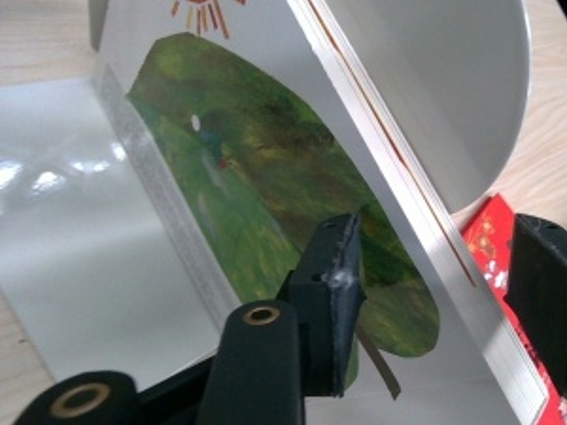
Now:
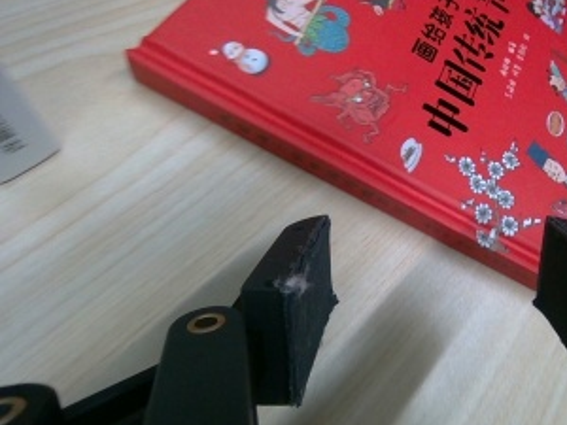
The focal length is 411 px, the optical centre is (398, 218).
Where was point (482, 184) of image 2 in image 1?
out of view
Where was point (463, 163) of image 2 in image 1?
out of view
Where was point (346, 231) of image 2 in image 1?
out of view
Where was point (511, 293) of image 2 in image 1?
out of view
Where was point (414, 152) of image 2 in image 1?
out of view
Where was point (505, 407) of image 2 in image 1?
out of view
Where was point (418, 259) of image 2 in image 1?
out of view
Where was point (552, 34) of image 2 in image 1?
out of view
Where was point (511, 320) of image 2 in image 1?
out of view
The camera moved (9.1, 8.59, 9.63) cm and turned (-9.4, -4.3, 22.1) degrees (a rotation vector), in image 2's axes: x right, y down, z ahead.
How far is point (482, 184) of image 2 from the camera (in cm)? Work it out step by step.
In image 1: out of view, so can't triangulate
Estimated depth ≈ 13.9 cm
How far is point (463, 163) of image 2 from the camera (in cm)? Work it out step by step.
In image 1: out of view, so can't triangulate
Estimated depth ≈ 14.0 cm
